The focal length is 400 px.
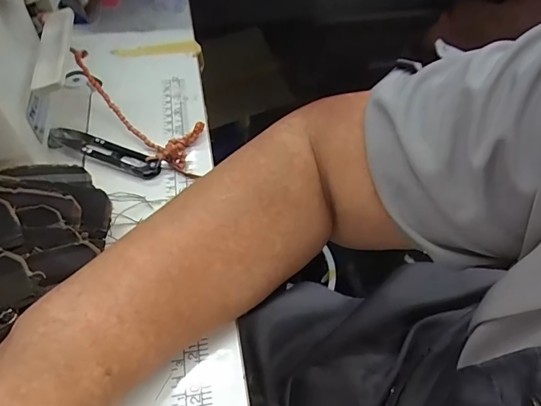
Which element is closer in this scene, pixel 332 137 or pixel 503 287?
pixel 503 287

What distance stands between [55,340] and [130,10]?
42.3 centimetres

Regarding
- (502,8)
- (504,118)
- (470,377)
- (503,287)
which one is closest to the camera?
(504,118)

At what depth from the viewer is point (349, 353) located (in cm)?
41.0

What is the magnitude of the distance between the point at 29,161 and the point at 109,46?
186mm

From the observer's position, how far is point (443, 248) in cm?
23.6

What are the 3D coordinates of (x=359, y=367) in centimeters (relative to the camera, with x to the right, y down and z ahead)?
(8.9, 16.5, 40.3)

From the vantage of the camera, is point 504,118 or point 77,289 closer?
point 504,118

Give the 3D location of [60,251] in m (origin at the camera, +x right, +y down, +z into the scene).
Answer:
(-0.130, 0.030, 0.248)

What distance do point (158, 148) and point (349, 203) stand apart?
17.9cm

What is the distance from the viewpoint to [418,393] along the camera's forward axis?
35.5 centimetres

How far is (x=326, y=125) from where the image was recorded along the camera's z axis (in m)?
0.261

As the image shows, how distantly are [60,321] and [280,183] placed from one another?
0.139m

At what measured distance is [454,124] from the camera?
202 mm

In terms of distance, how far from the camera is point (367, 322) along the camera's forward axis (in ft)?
1.364

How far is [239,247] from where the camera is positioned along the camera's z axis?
9.37 inches

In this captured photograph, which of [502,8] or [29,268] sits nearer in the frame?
[29,268]

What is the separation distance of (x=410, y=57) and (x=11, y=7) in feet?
1.746

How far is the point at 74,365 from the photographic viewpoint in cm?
19.2

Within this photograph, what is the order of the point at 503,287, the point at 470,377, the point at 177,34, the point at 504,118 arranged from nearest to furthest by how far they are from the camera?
the point at 504,118 < the point at 503,287 < the point at 470,377 < the point at 177,34

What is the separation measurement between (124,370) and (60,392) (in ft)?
0.095

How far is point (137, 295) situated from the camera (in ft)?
0.699

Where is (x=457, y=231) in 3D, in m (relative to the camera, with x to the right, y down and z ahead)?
(0.103, 0.016, 0.221)
